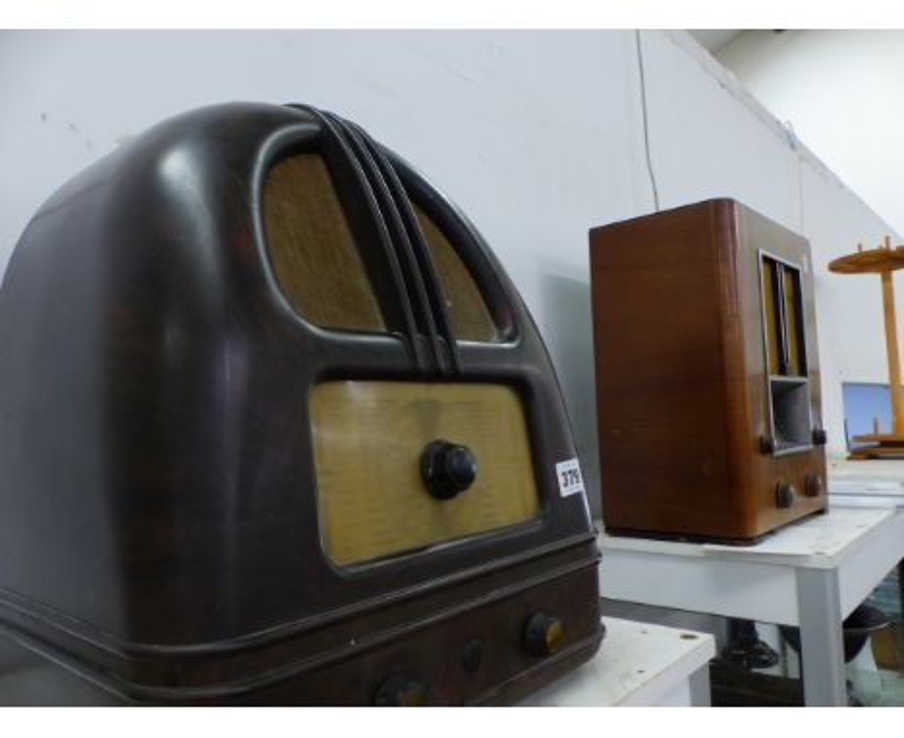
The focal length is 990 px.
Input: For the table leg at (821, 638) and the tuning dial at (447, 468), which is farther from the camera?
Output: table leg
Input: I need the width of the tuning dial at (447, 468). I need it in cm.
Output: 4.3
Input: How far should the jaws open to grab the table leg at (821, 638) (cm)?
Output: 4.8
